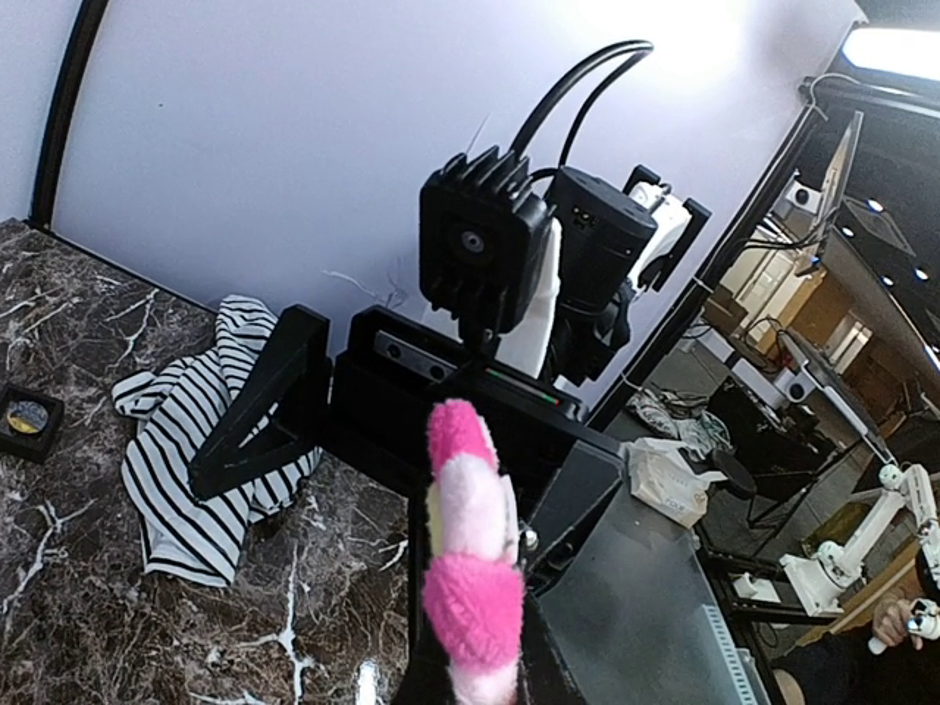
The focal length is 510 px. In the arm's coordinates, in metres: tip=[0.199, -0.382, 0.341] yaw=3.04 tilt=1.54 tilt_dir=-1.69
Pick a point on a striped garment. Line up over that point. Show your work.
Striped garment: pixel (191, 536)
Where the gripper would land: below the picture
Error right in the picture ≈ -0.114 m
Error up in the picture ≈ 0.192 m
Picture right, in the arm's axes = (cos(yaw), sin(yaw)) = (cos(3.04), sin(3.04)) = (-0.995, 0.101)
Picture up, in the arm's axes = (-sin(yaw), cos(yaw)) = (-0.101, -0.995)
Move = error right × picture right + error up × picture up = -0.114 × (-0.995, 0.101) + 0.192 × (-0.101, -0.995) = (0.094, -0.203) m
Goal = tip + move = (0.199, -0.382) + (0.094, -0.203) = (0.293, -0.585) m
Distance to move = √(0.094² + (-0.203)²) = 0.224 m
Already lined up (within 0.02 m)? 0.224 ≥ 0.02, so no
